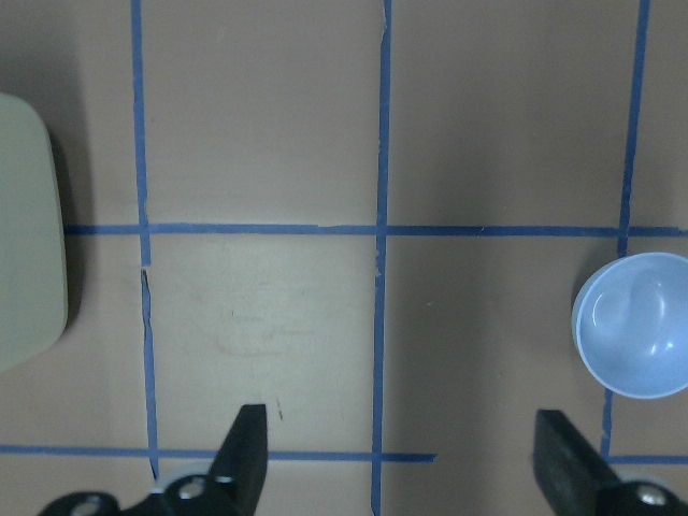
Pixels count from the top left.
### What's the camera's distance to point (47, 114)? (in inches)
about 19.8 inches

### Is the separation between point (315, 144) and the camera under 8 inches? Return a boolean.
false

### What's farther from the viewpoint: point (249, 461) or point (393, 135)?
point (393, 135)

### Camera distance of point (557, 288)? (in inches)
about 20.0 inches

